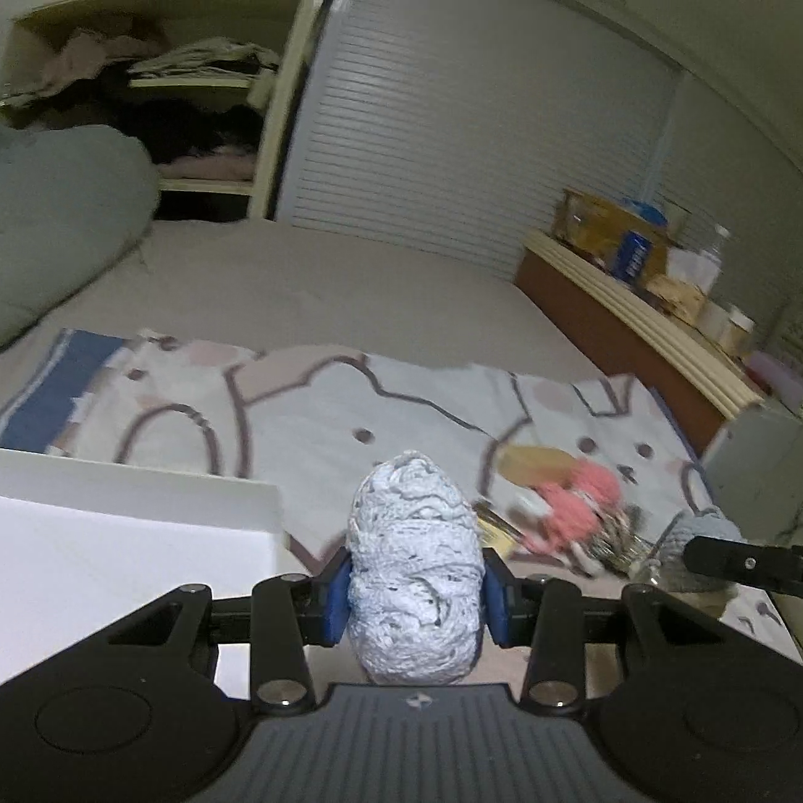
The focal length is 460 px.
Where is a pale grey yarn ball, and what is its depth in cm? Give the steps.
Position in the image: (413, 545)
Opposite edges: (352, 569), (483, 567)
Size in pixels = sqrt((483 - 352)^2 + (569 - 567)^2) = 131 px
Real size ≈ 3.7 cm
Distance = focal length * real size / size in pixels = 460 * 3.7 / 131 = 13.0 cm
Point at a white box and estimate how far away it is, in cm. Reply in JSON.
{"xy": [39, 550], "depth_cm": 24.6}
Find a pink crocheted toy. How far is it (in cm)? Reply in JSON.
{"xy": [564, 514], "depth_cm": 38.9}
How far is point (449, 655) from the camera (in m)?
0.114
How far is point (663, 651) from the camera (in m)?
0.067
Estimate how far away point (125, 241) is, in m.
0.669
